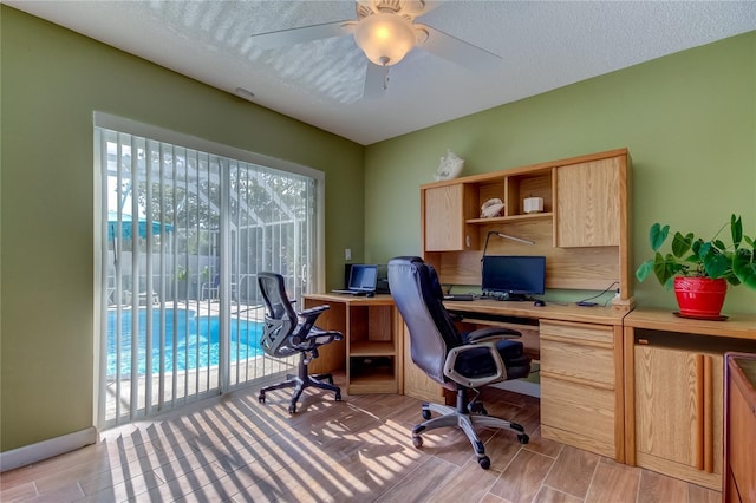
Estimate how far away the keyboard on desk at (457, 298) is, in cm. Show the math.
Edges: (443, 297), (474, 297)
Actual size: about 26.2 cm
Size in the image = 474 - 443 = 31 px
Focal length: about 340 px
Distance = focal length * actual size / size in the image = 340 * 26.2 / 31 = 287.4 cm
